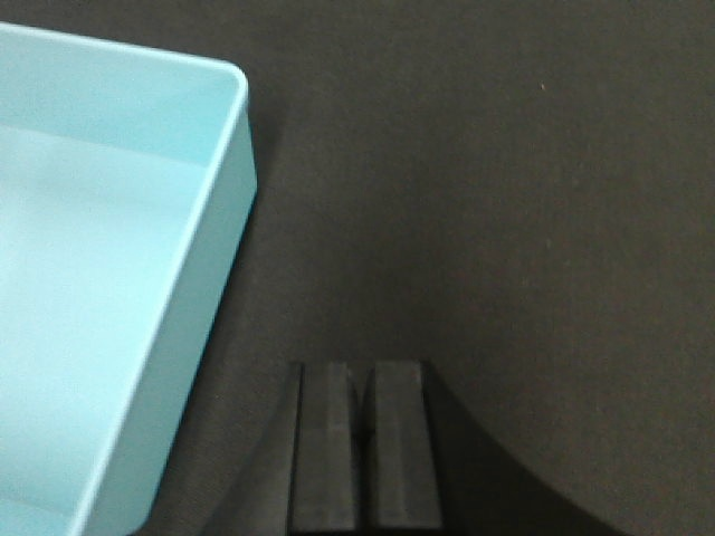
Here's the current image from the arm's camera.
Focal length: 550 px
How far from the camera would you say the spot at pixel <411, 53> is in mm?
410 mm.

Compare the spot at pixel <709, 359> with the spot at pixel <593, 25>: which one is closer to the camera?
The spot at pixel <709, 359>.

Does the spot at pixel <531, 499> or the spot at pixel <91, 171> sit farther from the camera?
The spot at pixel <91, 171>.

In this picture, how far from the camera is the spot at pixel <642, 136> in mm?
383 mm.

